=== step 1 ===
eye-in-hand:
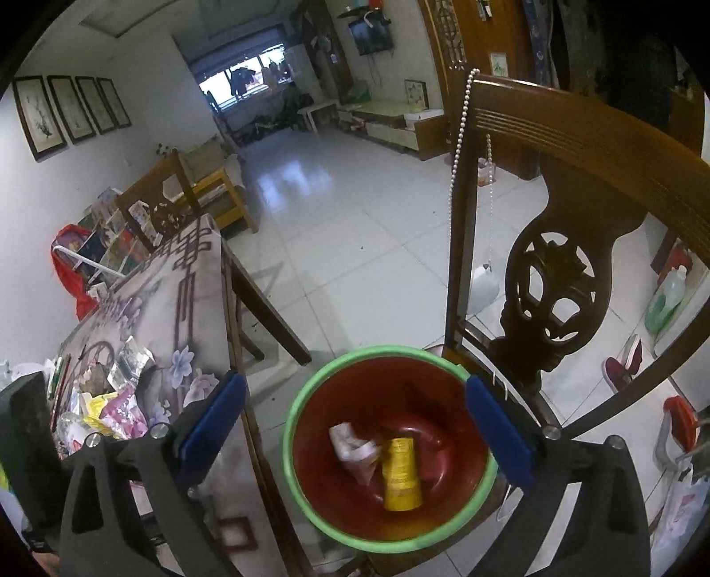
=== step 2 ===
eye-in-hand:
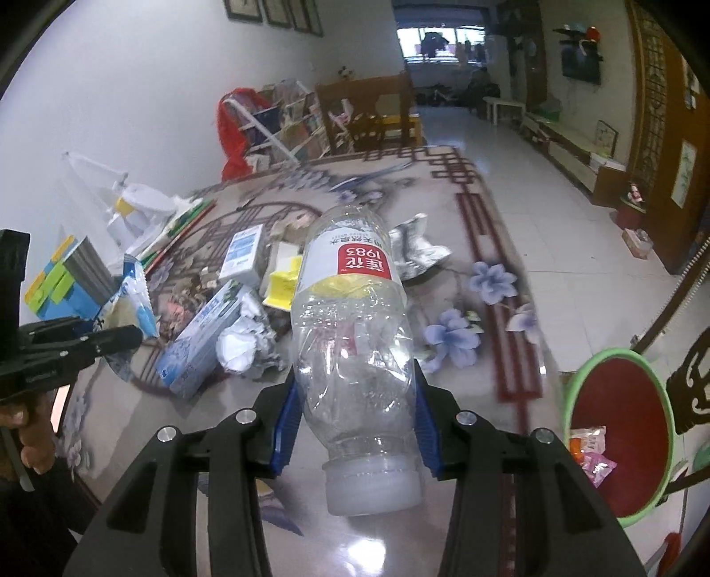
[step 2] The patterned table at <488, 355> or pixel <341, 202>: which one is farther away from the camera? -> pixel <341, 202>
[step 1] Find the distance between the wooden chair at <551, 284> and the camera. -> about 29cm
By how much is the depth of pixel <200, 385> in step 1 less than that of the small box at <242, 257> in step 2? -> 6cm
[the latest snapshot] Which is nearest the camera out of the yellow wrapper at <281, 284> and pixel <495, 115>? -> the yellow wrapper at <281, 284>
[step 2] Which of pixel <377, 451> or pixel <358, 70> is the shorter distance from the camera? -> pixel <377, 451>
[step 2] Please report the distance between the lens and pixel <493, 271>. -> about 29cm
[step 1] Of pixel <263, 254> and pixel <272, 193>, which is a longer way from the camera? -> pixel <272, 193>
